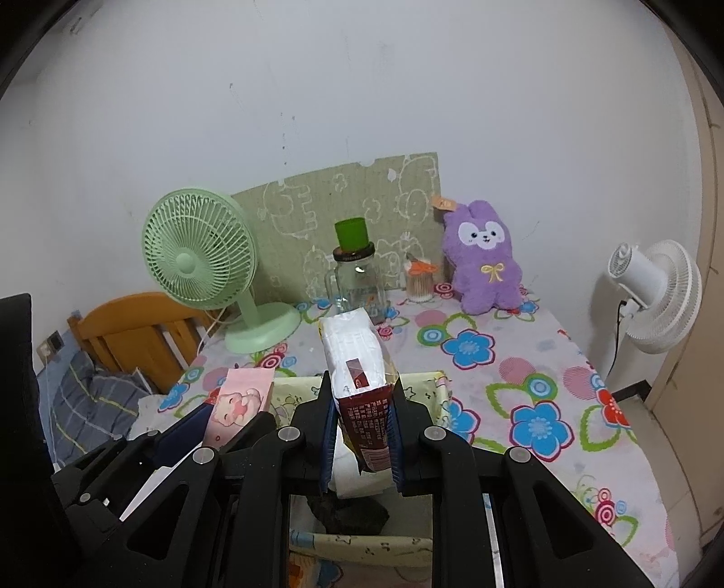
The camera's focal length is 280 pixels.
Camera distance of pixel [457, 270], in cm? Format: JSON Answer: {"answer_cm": 48.0}
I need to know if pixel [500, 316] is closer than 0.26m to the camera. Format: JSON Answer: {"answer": false}
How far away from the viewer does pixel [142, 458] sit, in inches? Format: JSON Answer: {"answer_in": 3.8}
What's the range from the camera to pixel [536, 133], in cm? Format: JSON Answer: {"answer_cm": 41.4}
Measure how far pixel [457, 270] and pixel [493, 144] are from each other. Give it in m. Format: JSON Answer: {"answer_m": 0.285}
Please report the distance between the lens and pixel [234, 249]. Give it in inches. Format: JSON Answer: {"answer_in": 15.0}
